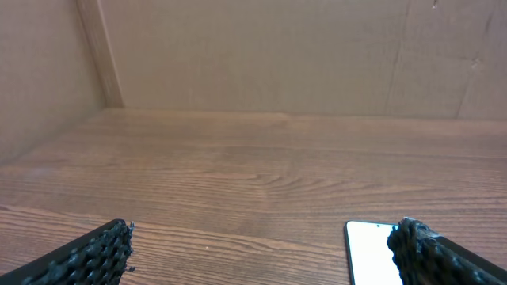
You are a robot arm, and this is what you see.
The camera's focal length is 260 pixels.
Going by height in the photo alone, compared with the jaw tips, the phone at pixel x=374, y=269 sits lower.
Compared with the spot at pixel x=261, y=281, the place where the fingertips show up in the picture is higher.
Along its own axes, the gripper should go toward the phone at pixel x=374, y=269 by 4.8 inches to the right and 6.2 inches down.
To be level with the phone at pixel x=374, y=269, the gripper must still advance 4.1 inches.
